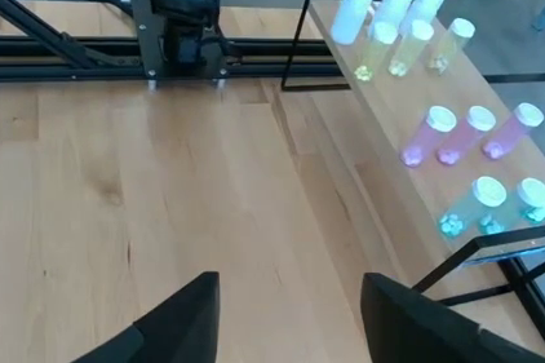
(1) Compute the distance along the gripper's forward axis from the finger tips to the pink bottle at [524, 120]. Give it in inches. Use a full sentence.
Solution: The approach depth from the fingertips to the pink bottle at [524, 120] is about 13.1 in.
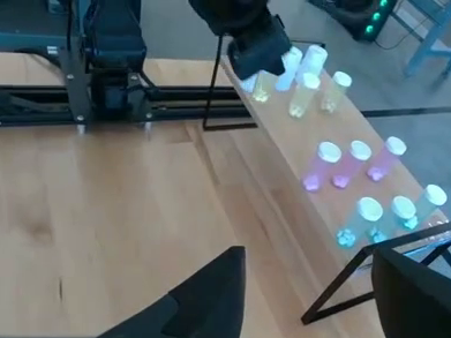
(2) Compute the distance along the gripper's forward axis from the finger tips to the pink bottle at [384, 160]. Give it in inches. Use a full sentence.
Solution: The approach depth from the fingertips to the pink bottle at [384, 160] is about 15.3 in.
